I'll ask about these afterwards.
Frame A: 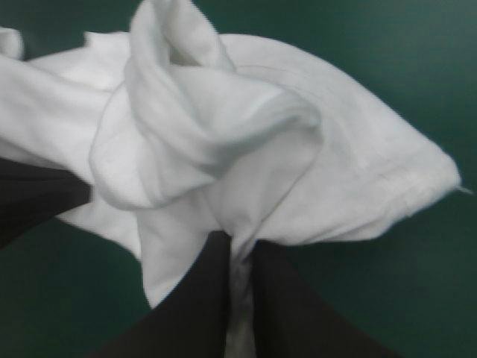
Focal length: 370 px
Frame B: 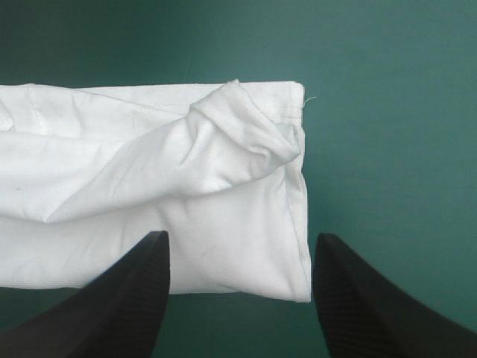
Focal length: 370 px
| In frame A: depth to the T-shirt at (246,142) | 4 inches |
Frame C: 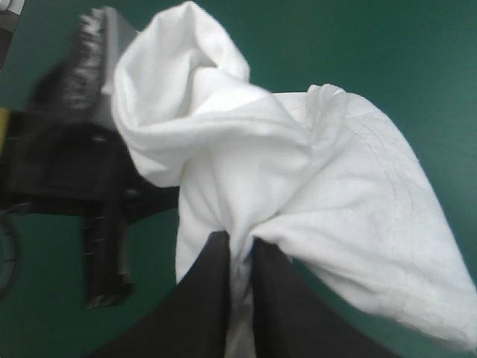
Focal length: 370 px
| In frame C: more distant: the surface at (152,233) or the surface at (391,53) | The surface at (152,233) |
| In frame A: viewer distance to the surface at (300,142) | 5 inches |
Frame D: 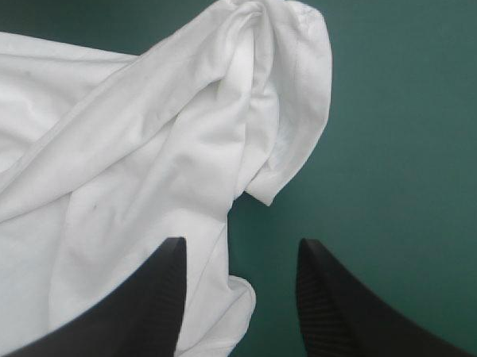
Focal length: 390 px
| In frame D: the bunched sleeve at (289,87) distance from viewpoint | 10 inches |
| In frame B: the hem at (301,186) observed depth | 9 inches |
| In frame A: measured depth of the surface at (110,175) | 6 inches |
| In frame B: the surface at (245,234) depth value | 8 inches |
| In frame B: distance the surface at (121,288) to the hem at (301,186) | 6 inches |
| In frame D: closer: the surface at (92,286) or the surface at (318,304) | The surface at (318,304) |
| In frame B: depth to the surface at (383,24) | 10 inches |
